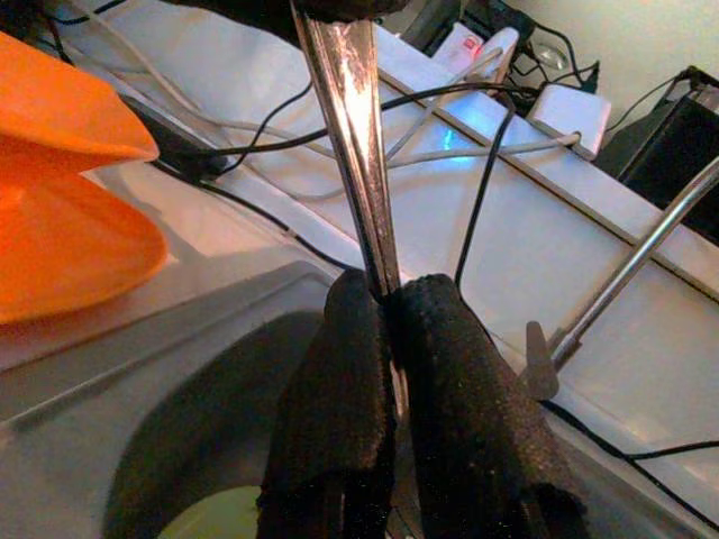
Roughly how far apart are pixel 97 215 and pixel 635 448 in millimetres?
567

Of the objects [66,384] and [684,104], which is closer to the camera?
[66,384]

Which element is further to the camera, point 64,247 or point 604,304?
point 604,304

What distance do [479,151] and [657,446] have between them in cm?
38.7

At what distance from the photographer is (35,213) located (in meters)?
0.231

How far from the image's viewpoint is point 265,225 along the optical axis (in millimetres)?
490

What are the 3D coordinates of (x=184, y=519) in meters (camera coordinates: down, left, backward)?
(0.170, 0.115, -0.294)

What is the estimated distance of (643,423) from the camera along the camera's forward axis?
500 millimetres

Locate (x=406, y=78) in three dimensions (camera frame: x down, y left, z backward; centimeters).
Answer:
(-19.5, -5.0, -47.2)

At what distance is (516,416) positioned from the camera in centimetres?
5.9

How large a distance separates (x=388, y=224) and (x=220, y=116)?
1.622ft

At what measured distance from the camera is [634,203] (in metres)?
0.442

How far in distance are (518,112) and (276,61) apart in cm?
27.2

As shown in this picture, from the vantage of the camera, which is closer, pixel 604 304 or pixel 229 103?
pixel 604 304

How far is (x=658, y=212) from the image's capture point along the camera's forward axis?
43.9 cm

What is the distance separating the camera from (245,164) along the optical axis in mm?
520

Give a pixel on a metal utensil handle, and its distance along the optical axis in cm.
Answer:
(354, 134), 8.6 cm

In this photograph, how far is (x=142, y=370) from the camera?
0.590 ft
